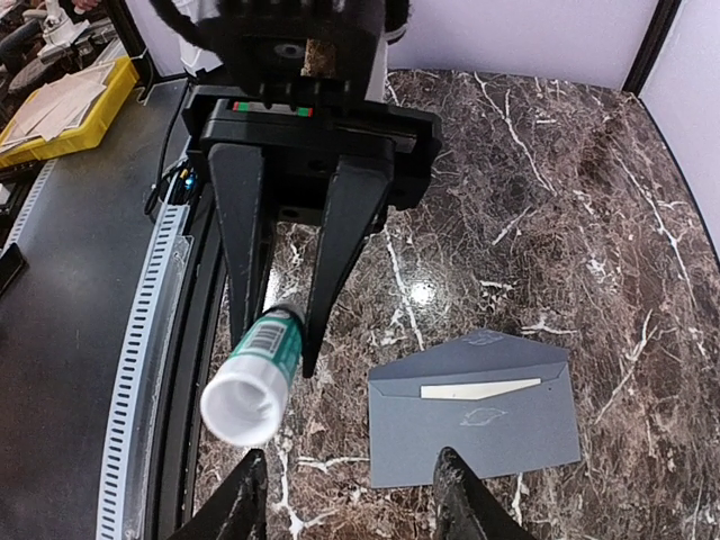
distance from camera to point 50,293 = 46.0 cm.
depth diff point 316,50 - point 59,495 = -25.3 cm.
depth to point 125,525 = 31.4 cm.
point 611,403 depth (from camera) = 34.0 cm.
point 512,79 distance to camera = 59.3 cm.
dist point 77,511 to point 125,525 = 7.7 cm.
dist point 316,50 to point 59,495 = 54.2 cm.
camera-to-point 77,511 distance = 31.8 cm.
